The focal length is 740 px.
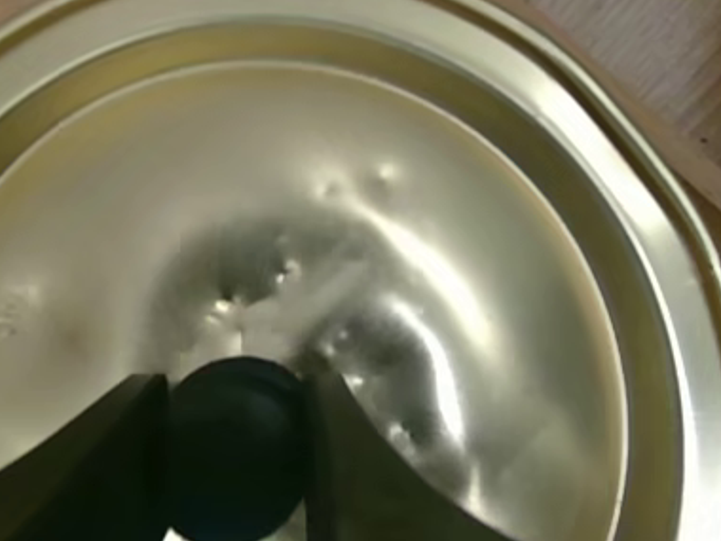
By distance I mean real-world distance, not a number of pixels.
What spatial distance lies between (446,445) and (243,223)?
5.6 cm

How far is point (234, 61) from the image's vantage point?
135mm

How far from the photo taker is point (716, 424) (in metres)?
0.13

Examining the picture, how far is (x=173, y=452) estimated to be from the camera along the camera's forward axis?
11.7 centimetres

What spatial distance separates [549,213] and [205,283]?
0.07 metres

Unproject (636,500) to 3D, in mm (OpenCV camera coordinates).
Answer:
(49, 41, 137)

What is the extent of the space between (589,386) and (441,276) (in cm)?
3.3

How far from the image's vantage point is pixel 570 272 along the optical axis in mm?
137

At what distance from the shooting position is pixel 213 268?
14.0cm

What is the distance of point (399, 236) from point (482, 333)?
24 mm

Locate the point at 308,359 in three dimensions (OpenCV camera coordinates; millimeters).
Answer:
(-10, 17, 141)

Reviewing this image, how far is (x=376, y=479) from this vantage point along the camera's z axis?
8.7 cm

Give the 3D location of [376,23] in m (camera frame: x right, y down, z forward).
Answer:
(0.003, -0.045, 0.131)

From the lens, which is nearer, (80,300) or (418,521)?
(418,521)

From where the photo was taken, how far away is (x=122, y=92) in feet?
0.45

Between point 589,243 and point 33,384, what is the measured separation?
0.11 metres

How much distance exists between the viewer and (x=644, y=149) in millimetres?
131

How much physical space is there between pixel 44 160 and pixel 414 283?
0.07 meters

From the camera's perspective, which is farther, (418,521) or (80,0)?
(80,0)

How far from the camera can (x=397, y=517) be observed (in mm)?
76
